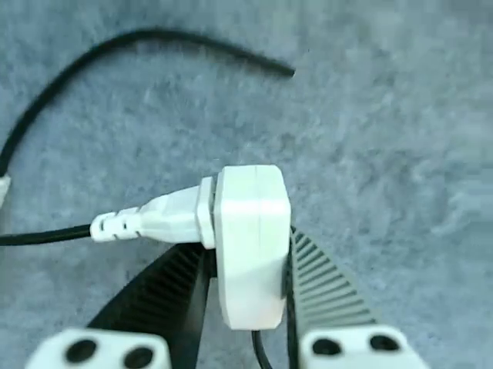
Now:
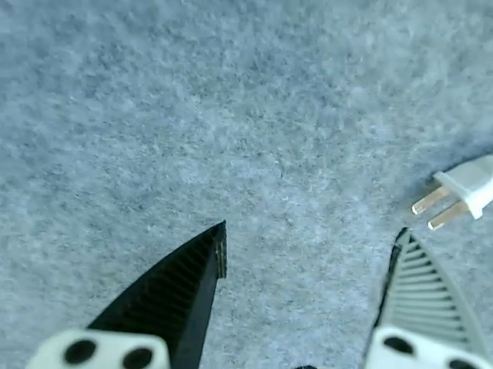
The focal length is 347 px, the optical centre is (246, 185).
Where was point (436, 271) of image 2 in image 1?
on the gripper
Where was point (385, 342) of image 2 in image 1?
on the gripper
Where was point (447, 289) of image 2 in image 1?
on the gripper
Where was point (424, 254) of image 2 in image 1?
on the gripper
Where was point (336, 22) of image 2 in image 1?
out of view
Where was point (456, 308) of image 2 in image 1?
on the gripper
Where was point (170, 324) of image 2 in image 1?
on the gripper
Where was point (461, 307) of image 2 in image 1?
on the gripper
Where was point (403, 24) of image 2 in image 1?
out of view
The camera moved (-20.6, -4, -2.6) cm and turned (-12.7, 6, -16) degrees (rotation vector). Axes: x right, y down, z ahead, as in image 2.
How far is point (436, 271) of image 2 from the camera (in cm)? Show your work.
Same point in image 1: it moves with the camera, so can't triangulate
Depth ≈ 9.9 cm
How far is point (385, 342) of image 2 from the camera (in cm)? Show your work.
Same point in image 1: it moves with the camera, so can't triangulate
Depth ≈ 7.4 cm
